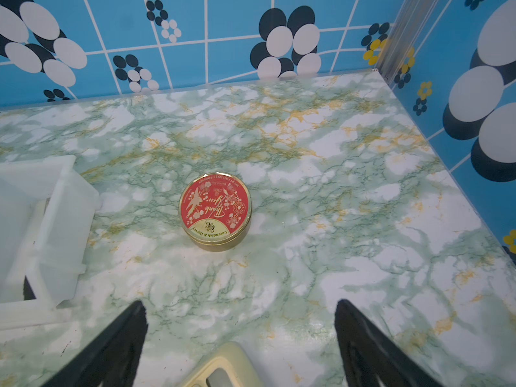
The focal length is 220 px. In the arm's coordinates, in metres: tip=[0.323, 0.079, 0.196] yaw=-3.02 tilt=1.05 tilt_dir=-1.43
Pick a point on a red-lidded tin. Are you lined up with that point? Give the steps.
Red-lidded tin: at (214, 200)
Going straight down, the gripper lands at: (240, 329)
Offset right in the image ~ -0.030 m
Offset up in the image ~ 0.138 m
Image right, in the arm's axes = (cos(yaw), sin(yaw)) = (cos(-3.02), sin(-3.02)) = (-0.993, -0.121)
Image up, in the arm's axes = (-sin(yaw), cos(yaw)) = (0.121, -0.993)
Move = offset right * image right + offset up * image up = -0.030 * (-0.993, -0.121) + 0.138 * (0.121, -0.993) = (0.046, -0.133) m
Target = tip + move = (0.323, 0.079) + (0.046, -0.133) = (0.369, -0.054) m
Distance to move = sqrt(0.046**2 + (-0.133)**2) = 0.141 m
Lined up (within 0.02 m)? 0.141 >= 0.02, so no
